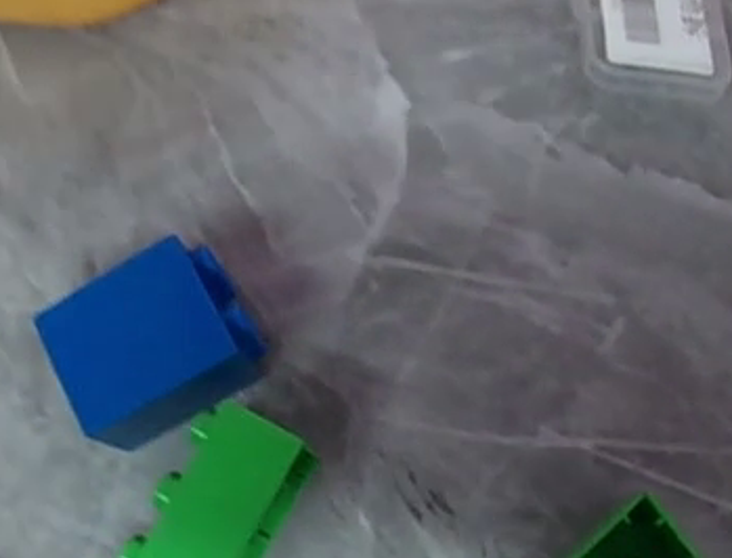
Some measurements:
[INFO] viewer distance to point [158, 91]: 9.5 inches
[INFO] lens-to-point [546, 525] distance: 7.9 inches
[INFO] depth reading for point [567, 500]: 8.0 inches
[INFO] point [701, 479] depth value: 8.0 inches
[INFO] point [154, 458] distance to camera: 8.3 inches
[INFO] Distance (point [275, 288], point [158, 91]): 2.7 inches
[INFO] distance from camera to point [275, 288]: 8.7 inches
